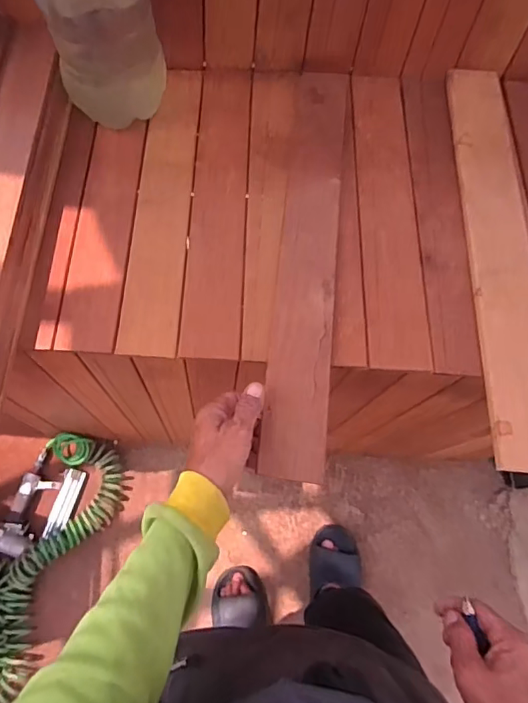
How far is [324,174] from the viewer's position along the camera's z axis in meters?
0.617

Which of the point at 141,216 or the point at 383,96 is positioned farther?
the point at 383,96

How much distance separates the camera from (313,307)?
0.556m

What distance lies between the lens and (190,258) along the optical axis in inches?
22.77

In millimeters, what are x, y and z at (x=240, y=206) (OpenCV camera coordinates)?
(-31, -178, 604)

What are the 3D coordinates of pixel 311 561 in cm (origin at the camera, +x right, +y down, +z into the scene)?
(10.1, 47.9, 124.2)

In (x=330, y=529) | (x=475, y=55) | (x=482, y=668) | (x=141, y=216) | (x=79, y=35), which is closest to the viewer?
(x=482, y=668)

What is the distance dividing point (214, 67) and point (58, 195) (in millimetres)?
285

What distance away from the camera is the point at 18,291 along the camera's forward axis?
520 mm

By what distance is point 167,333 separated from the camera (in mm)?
547

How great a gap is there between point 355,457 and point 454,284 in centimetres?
84.7

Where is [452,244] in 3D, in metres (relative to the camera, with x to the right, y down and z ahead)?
(0.214, -0.127, 0.608)

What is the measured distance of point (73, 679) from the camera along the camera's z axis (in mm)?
329

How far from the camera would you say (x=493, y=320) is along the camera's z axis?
57.3 cm

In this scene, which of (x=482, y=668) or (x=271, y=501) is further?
(x=271, y=501)

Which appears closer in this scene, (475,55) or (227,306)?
(227,306)

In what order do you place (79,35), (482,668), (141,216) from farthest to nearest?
1. (141,216)
2. (79,35)
3. (482,668)

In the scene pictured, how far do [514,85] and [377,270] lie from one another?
13.69 inches

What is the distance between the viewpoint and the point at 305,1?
59.6 centimetres

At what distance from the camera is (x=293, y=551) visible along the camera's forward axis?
1.275 meters

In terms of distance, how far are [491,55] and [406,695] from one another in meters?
0.723

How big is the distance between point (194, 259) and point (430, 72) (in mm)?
416

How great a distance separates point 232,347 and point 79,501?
89.2 cm
